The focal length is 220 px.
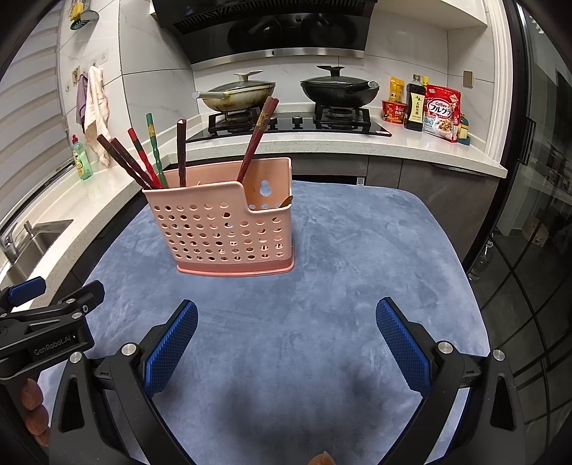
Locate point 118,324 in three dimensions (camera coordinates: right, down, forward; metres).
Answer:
(-0.249, 0.124, 0.238)

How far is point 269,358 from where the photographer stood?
8.64 inches

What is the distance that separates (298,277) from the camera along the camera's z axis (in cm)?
30.6

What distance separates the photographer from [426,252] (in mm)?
323

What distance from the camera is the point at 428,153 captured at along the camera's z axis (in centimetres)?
57.3

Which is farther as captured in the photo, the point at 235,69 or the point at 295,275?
the point at 235,69

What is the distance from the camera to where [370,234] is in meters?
0.37

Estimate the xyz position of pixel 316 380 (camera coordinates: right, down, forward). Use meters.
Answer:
(0.030, 0.147, 0.198)

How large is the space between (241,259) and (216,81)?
1.16 m

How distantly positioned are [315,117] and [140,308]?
0.89 m

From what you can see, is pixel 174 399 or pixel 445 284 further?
pixel 445 284

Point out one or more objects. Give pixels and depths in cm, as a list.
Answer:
- pink holey basket (223, 233): 26.3 cm
- soft blue mat (321, 286): 29.2 cm

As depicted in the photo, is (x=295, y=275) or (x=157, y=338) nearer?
(x=157, y=338)

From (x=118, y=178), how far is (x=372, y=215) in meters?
0.74

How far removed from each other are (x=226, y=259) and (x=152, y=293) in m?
0.13

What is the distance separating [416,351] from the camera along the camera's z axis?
6.7 cm

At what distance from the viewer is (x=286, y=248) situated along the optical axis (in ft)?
0.96

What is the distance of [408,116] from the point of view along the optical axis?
0.76 m
